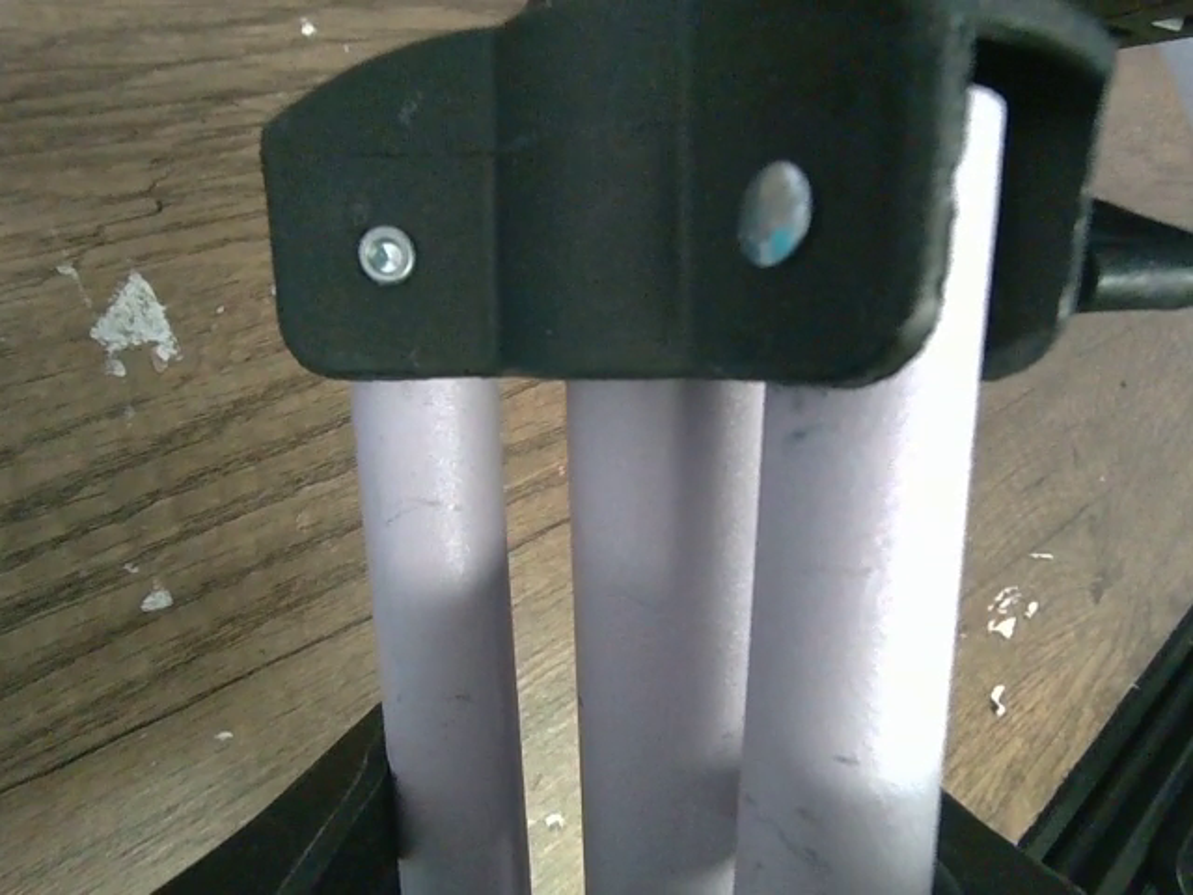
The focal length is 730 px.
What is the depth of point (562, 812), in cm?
6.0
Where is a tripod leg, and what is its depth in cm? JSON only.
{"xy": [867, 465], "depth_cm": 5.2}
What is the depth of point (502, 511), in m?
0.073
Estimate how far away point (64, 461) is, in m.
0.141
